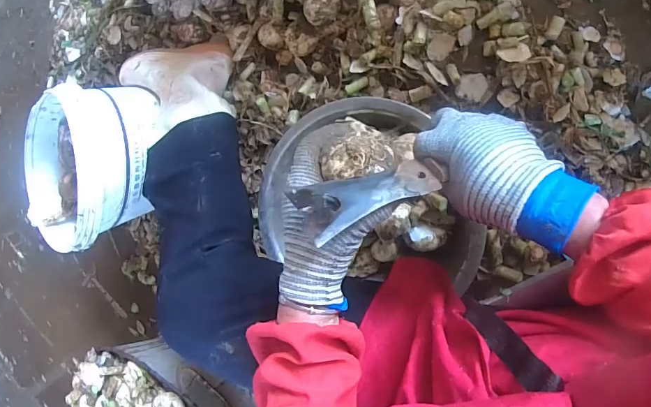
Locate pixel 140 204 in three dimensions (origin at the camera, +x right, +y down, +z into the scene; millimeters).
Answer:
(-317, -10, 683)

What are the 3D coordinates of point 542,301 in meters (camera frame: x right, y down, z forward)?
(0.227, 0.101, 0.404)

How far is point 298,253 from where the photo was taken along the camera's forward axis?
0.336m

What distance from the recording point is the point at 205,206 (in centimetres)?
54.4

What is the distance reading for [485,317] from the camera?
316 mm

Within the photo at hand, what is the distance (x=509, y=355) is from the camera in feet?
0.902

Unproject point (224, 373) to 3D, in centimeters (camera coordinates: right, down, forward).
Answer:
(-12.5, 18.6, 46.1)

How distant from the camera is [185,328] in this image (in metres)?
0.467

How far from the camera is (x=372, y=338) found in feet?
1.353

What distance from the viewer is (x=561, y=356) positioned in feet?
0.828

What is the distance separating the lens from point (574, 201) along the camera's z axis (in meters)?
0.268

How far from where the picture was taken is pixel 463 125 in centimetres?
32.5
